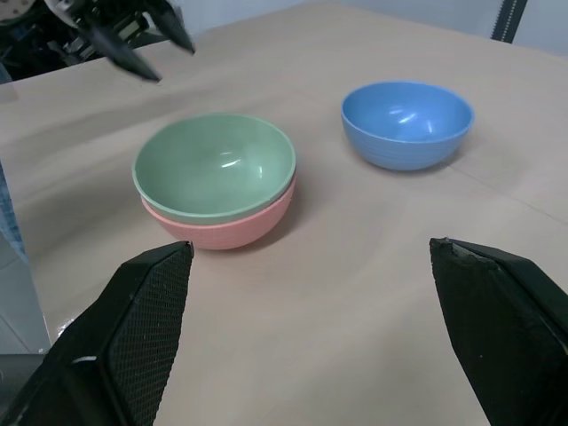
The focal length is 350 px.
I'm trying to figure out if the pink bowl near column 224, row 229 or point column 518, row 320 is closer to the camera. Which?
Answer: point column 518, row 320
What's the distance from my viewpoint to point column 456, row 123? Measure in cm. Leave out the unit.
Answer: 36.6
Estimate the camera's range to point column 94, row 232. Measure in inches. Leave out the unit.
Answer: 13.0
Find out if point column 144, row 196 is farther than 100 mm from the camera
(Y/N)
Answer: Y.
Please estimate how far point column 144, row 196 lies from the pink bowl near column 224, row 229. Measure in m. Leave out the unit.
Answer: 0.064
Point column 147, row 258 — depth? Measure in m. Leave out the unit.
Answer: 0.080
